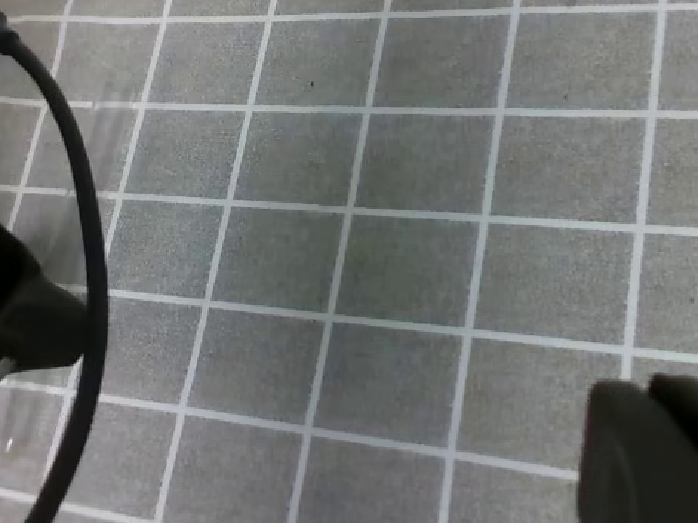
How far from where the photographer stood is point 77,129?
1.149 feet

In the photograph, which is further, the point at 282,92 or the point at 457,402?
the point at 282,92

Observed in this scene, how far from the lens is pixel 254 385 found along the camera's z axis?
299mm

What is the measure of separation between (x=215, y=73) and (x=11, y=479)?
16.7 cm

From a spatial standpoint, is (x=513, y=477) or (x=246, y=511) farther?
(x=246, y=511)

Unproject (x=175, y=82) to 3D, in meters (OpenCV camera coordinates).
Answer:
(-0.067, -0.069, 0.346)

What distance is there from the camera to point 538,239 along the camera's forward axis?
0.932 ft

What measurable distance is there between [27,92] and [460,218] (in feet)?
0.636

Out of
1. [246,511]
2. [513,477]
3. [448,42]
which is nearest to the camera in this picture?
[513,477]

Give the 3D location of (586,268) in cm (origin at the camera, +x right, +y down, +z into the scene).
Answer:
(7.1, 0.2, 27.7)

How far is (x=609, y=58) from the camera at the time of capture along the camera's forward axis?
294 millimetres

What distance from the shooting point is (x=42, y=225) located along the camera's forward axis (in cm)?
34.7

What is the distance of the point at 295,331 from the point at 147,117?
0.109 m

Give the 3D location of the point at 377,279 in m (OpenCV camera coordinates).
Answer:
(0.009, 0.006, 0.297)

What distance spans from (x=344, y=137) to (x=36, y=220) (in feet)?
0.422

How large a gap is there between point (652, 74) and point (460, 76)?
0.199 ft

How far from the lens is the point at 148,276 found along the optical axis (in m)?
0.325

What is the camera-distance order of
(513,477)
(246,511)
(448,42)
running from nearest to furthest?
(513,477) < (246,511) < (448,42)

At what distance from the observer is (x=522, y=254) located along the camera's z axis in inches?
11.20

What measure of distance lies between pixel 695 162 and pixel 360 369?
11.9 cm

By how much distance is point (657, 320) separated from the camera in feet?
0.874

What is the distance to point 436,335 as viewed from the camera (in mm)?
285
